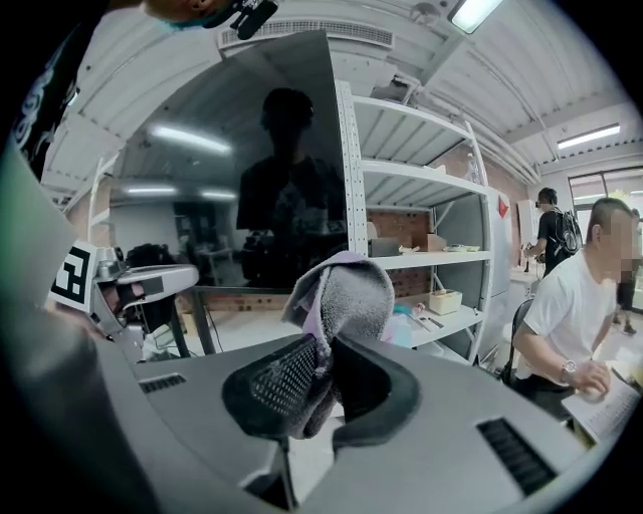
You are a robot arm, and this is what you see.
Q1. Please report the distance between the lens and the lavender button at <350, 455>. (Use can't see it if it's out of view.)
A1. can't see it

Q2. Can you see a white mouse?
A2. no

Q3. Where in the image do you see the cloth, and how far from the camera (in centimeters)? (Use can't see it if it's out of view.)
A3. <342, 292>, 10.9 centimeters

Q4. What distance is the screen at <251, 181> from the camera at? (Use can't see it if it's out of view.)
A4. about 26.1 centimeters

